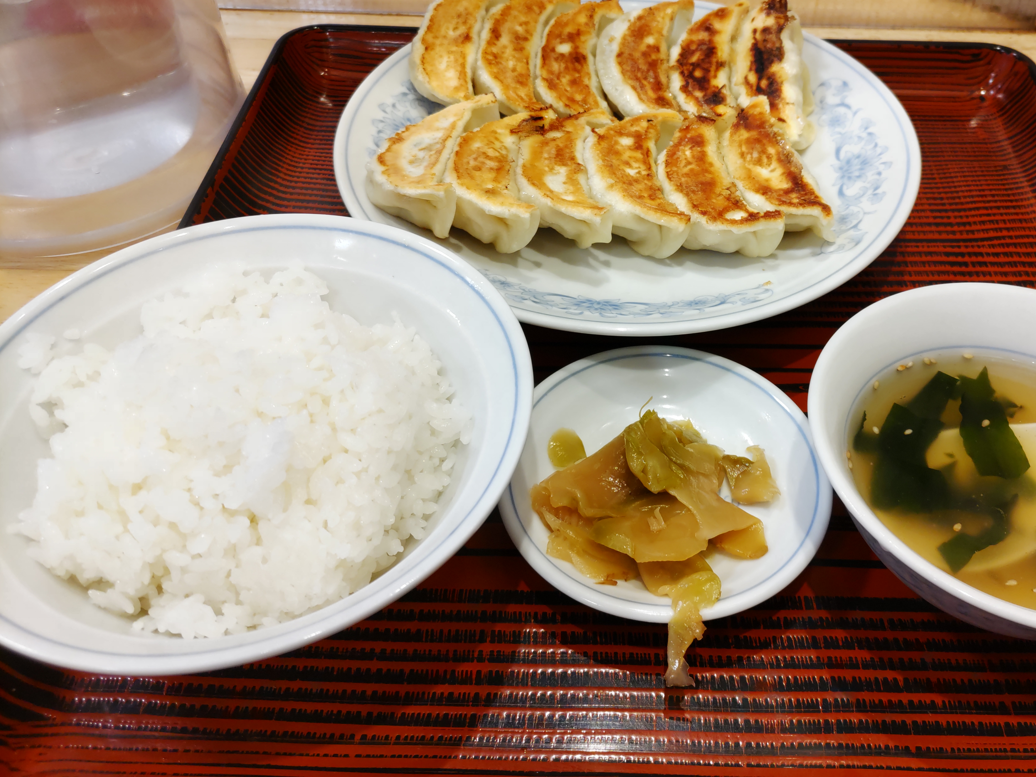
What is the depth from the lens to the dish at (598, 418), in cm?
28.5
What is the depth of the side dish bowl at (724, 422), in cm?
28.5
